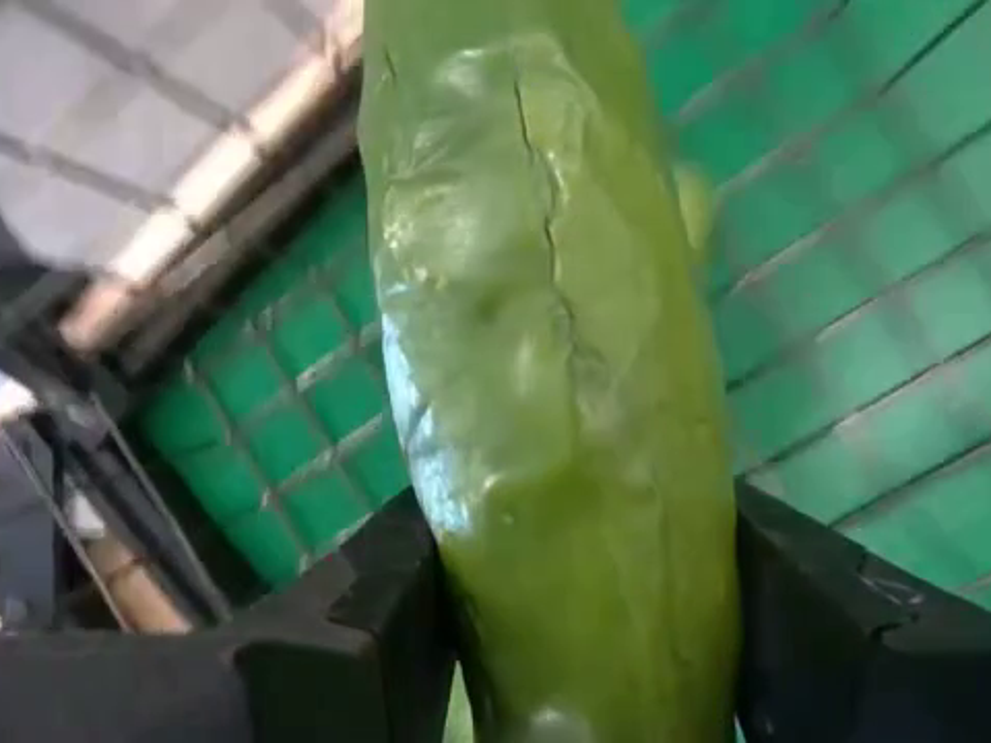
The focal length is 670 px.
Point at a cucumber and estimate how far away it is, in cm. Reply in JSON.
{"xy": [556, 393], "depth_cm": 7.6}
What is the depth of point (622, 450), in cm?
7.6
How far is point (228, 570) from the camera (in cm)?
23.0
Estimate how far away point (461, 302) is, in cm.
8.0
